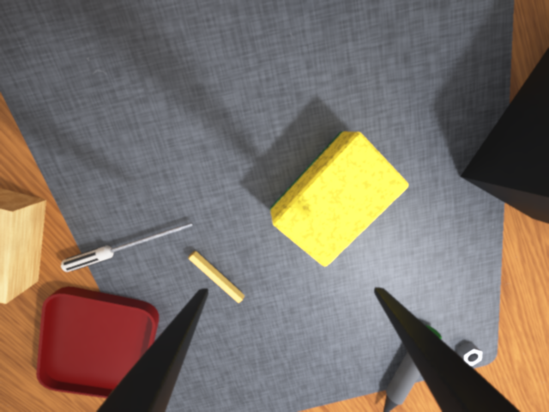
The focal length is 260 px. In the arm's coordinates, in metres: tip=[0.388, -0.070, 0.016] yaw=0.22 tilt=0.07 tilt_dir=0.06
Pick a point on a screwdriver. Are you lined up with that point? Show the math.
Screwdriver: pixel (107, 251)
Going straight down, the gripper lands at: (278, 235)
Error right in the picture ≈ -0.142 m
Error up in the picture ≈ -0.005 m
Picture right, in the arm's axes = (cos(yaw), sin(yaw)) = (cos(0.22), sin(0.22)) = (0.976, 0.218)
Picture up, in the arm's axes = (-sin(yaw), cos(yaw)) = (-0.218, 0.976)
Move = error right × picture right + error up × picture up = -0.142 × (0.976, 0.218) + (-0.005) × (-0.218, 0.976) = (-0.138, -0.036) m
Target = tip + move = (0.388, -0.070) + (-0.138, -0.036) = (0.250, -0.106) m
Length of the move = √((-0.138)² + (-0.036)²) = 0.143 m
Lined up (within 0.02 m)? 0.143 ≥ 0.02, so no
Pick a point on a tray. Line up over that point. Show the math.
Tray: pixel (92, 340)
Going straight down, the gripper lands at: (278, 235)
Error right in the picture ≈ -0.176 m
Error up in the picture ≈ -0.098 m
Picture right, in the arm's axes = (cos(yaw), sin(yaw)) = (cos(0.22), sin(0.22)) = (0.976, 0.218)
Picture up, in the arm's axes = (-sin(yaw), cos(yaw)) = (-0.218, 0.976)
Move = error right × picture right + error up × picture up = -0.176 × (0.976, 0.218) + (-0.098) × (-0.218, 0.976) = (-0.150, -0.134) m
Target = tip + move = (0.388, -0.070) + (-0.150, -0.134) = (0.238, -0.204) m
Length of the move = √((-0.150)² + (-0.134)²) = 0.201 m
Lined up already (within 0.02 m)? 0.201 ≥ 0.02, so no
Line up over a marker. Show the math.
Marker: pixel (402, 381)
Going straight down, the gripper lands at: (278, 235)
Error right in the picture ≈ 0.129 m
Error up in the picture ≈ -0.163 m
Picture right, in the arm's axes = (cos(yaw), sin(yaw)) = (cos(0.22), sin(0.22)) = (0.976, 0.218)
Picture up, in the arm's axes = (-sin(yaw), cos(yaw)) = (-0.218, 0.976)
Move = error right × picture right + error up × picture up = 0.129 × (0.976, 0.218) + (-0.163) × (-0.218, 0.976) = (0.161, -0.131) m
Target = tip + move = (0.388, -0.070) + (0.161, -0.131) = (0.549, -0.201) m
Length of the move = √(0.161² + (-0.131)²) = 0.208 m
Lined up already (within 0.02 m)? 0.208 ≥ 0.02, so no
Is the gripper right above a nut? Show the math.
Nut: pixel (469, 353)
Going straight down, the gripper lands at: (278, 235)
Error right in the picture ≈ 0.202 m
Error up in the picture ≈ -0.137 m
Picture right, in the arm's axes = (cos(yaw), sin(yaw)) = (cos(0.22), sin(0.22)) = (0.976, 0.218)
Picture up, in the arm's axes = (-sin(yaw), cos(yaw)) = (-0.218, 0.976)
Move = error right × picture right + error up × picture up = 0.202 × (0.976, 0.218) + (-0.137) × (-0.218, 0.976) = (0.227, -0.090) m
Target = tip + move = (0.388, -0.070) + (0.227, -0.090) = (0.615, -0.160) m
Length of the move = √(0.227² + (-0.090)²) = 0.244 m
Lined up (within 0.02 m)? 0.244 ≥ 0.02, so no
